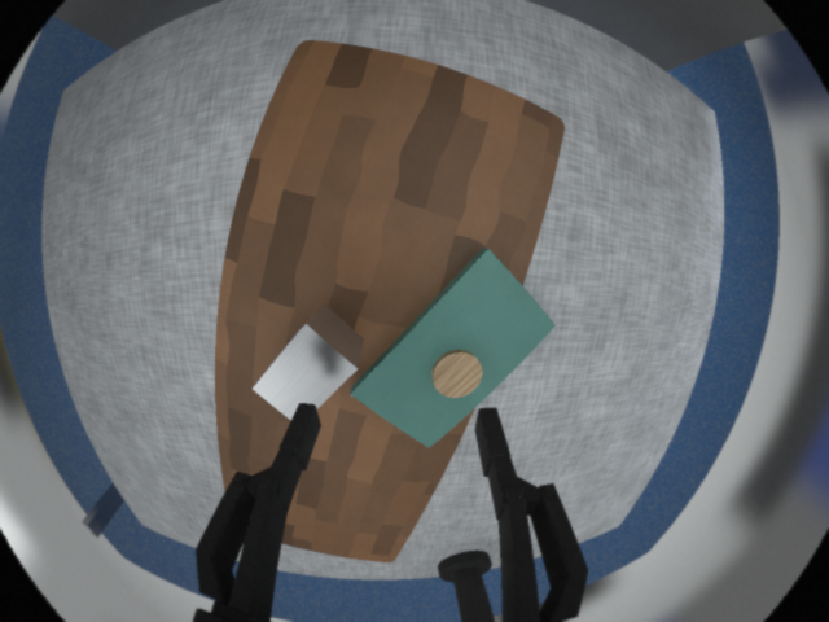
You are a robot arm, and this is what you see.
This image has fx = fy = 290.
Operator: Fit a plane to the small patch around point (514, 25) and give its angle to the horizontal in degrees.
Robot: 0 deg
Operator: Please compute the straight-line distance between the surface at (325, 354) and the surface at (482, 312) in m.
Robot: 0.125 m
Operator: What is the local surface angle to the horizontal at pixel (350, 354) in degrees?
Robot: 89 deg
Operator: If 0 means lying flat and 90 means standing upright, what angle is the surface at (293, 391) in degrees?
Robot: 0 deg
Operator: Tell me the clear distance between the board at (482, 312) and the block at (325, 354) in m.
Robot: 0.020 m
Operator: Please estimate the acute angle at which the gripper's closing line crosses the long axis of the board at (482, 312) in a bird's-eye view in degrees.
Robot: 47 deg
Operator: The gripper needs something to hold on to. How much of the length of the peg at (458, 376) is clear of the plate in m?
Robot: 0.007 m
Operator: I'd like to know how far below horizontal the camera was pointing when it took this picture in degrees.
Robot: 75 deg
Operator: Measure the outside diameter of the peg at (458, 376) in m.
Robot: 0.042 m
